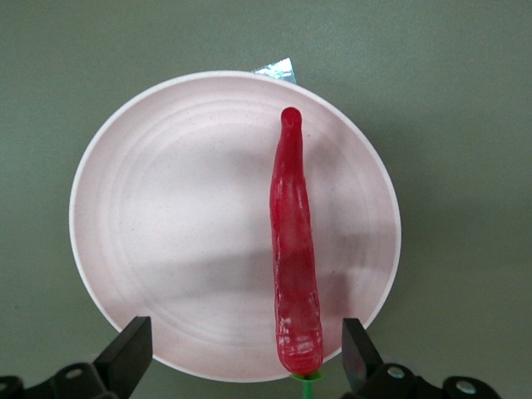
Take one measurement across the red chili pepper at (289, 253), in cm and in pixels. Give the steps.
Actual span ≈ 2.3 cm
Edges: (272, 254), (313, 252)
Span in the image = √((313 - 272)² + (254 - 252)²) = 41 px
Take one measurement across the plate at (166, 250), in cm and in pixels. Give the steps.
Actual span ≈ 19.4 cm
Edges: (71, 188), (396, 266)
Span in the image = √((396 - 71)² + (266 - 188)²) = 334 px
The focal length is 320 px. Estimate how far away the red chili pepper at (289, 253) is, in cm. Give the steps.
Distance = focal length · actual span / span in the image = 320 · 2.3 / 41 = 18.0 cm
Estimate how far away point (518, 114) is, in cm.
18.8
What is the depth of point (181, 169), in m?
0.203
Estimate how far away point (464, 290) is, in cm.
22.0
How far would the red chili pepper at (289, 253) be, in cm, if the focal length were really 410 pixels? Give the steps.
Distance = focal length · actual span / span in the image = 410 · 2.3 / 41 = 23.0 cm
